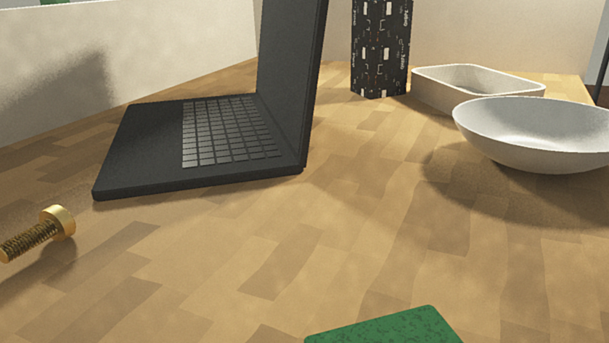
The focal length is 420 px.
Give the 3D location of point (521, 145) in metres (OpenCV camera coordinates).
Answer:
(0.208, -0.025, 0.402)

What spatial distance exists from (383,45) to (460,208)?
0.385 meters

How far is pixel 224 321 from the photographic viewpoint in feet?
0.891

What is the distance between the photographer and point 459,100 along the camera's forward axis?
0.609 meters

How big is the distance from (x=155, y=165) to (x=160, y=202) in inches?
2.71

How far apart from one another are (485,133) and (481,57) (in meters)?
0.443

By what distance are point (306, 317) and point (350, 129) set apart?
0.360 metres

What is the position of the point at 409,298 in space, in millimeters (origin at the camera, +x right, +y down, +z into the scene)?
(72, 87, 287)

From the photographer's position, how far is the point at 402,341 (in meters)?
0.205

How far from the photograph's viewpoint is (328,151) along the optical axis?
523mm

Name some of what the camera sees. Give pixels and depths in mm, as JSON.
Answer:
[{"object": "laptop", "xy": [229, 123], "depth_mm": 591}, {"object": "bowl", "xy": [544, 132], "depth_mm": 530}, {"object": "bolt", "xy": [47, 228], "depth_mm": 344}, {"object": "tray", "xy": [468, 82], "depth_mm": 770}]

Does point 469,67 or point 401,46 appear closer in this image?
point 401,46

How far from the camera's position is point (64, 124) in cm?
64.4

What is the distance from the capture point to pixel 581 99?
690 mm

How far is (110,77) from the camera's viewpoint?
0.709 metres

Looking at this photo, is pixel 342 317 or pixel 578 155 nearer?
pixel 342 317

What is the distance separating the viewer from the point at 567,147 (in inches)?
19.69

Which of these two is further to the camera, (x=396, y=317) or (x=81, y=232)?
(x=81, y=232)
